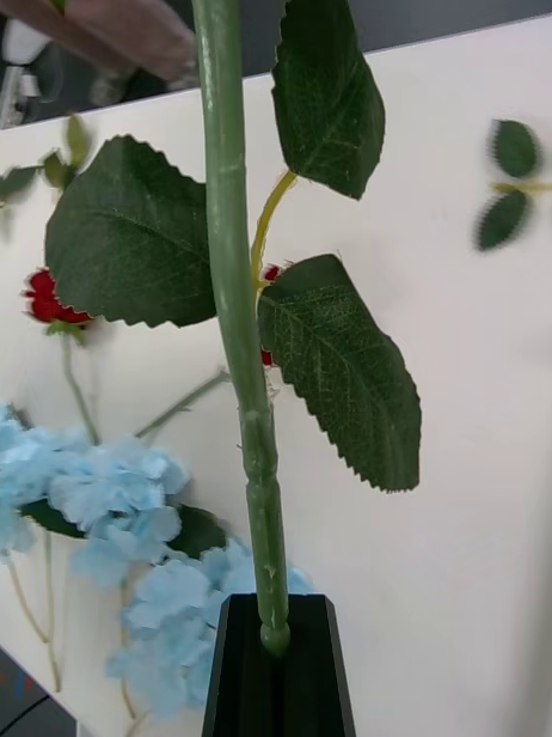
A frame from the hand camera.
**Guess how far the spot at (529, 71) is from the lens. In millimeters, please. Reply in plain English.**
Roughly 338 millimeters from the viewpoint.

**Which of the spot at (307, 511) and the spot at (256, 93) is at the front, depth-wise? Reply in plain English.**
Should be the spot at (307, 511).

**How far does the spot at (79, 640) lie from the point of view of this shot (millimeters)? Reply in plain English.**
532 millimeters.

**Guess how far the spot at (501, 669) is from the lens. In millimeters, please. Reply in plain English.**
Roughly 312 millimeters from the viewpoint.

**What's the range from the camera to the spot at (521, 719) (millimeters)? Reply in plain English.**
It's 304 millimeters away.

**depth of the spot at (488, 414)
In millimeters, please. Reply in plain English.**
Looks like 332 millimeters.

